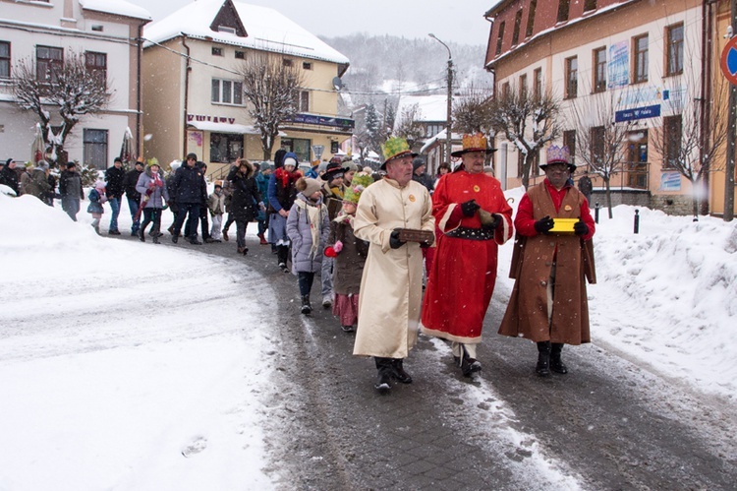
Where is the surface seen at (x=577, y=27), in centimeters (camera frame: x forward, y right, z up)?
(3019, 910, 951)

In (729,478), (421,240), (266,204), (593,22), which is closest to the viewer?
(729,478)

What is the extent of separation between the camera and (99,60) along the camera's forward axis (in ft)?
117

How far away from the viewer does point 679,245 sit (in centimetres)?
923

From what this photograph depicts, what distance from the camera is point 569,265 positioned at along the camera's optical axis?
578cm

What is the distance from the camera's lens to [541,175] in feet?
105

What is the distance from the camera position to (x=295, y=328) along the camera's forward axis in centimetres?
746

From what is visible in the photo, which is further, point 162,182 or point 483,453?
point 162,182

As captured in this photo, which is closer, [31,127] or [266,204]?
[266,204]

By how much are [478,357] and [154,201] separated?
10181 mm

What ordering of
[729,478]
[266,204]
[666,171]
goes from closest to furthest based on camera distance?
[729,478], [266,204], [666,171]

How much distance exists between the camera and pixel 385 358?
17.6 ft

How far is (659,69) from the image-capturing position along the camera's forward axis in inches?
997

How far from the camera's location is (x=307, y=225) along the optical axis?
28.0 feet

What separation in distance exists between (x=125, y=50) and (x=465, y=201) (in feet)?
115

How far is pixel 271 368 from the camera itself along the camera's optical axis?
5793 mm

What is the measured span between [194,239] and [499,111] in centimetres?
1802

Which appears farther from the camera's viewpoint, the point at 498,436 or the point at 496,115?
the point at 496,115

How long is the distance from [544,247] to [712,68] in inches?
803

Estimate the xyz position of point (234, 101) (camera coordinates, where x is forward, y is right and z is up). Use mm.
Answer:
(42562, -8244, 8818)

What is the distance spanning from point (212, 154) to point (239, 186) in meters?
29.1

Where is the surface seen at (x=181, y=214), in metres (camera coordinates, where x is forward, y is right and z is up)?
(14.84, -4.01, 0.65)

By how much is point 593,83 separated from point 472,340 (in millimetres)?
26366
